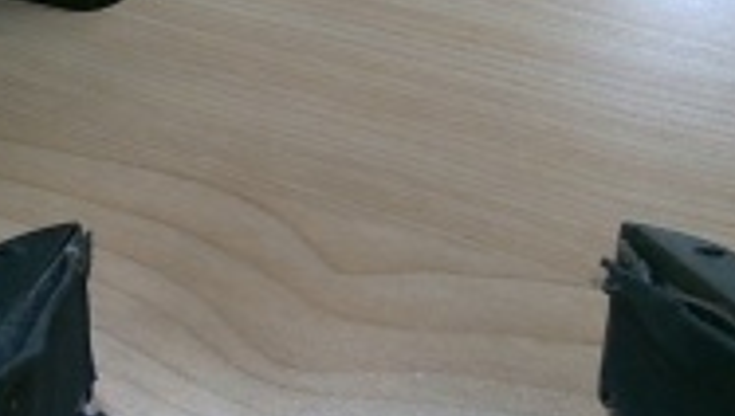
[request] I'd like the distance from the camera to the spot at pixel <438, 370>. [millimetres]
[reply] It's about 167 millimetres away.
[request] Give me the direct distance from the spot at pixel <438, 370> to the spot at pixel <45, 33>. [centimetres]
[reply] Roughly 14.7 centimetres in a straight line.
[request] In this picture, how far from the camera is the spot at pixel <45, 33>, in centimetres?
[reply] About 23.2 centimetres.
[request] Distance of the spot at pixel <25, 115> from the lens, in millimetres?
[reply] Around 213 millimetres.
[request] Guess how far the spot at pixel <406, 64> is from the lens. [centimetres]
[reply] The camera is 22.1 centimetres from the spot at pixel <406, 64>.
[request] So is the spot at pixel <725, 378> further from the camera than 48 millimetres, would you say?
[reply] Yes
